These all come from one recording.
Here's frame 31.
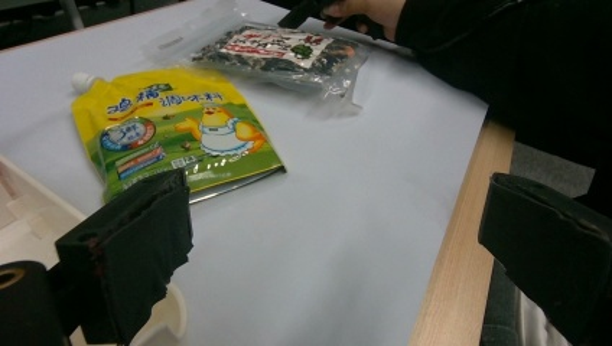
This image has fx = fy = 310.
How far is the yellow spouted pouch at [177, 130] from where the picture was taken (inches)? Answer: Looks like 10.1 inches.
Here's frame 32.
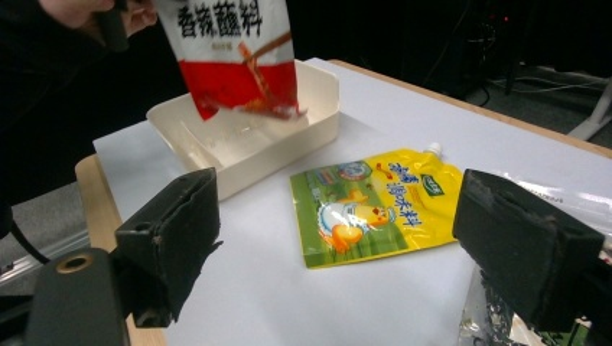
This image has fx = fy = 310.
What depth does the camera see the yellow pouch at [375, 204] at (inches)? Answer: Roughly 12.9 inches.
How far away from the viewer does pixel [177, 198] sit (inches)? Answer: I'd say 2.9 inches.
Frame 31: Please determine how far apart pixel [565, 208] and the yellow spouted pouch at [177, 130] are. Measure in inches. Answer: About 10.0 inches, straight-line.
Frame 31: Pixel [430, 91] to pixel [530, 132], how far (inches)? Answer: Just about 5.1 inches.
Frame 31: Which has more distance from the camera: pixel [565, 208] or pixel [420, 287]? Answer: Pixel [420, 287], by depth.
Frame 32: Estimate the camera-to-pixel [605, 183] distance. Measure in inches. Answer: 13.3 inches.
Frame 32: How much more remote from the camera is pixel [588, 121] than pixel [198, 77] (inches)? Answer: Pixel [588, 121] is farther by 42.6 inches.
